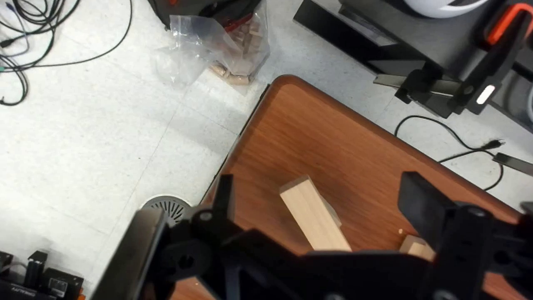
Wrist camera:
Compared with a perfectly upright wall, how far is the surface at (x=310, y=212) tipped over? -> roughly 84 deg
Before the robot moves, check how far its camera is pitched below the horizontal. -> roughly 73 deg
